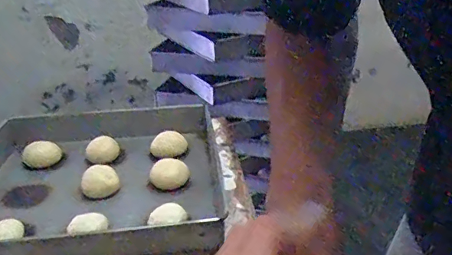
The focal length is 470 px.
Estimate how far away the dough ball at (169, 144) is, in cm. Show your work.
Edge pixels: (150, 145), (188, 145)
Actual span: about 7.5 cm
Span in pixels = 188 - 150 = 38 px
Depth = focal length * actual span / span in pixels = 470 * 7.5 / 38 = 92.8 cm
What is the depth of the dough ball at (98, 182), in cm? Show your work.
Edge pixels: (80, 183), (120, 183)
Actual span: about 7.1 cm
Span in pixels = 120 - 80 = 40 px
Depth = focal length * actual span / span in pixels = 470 * 7.1 / 40 = 83.4 cm
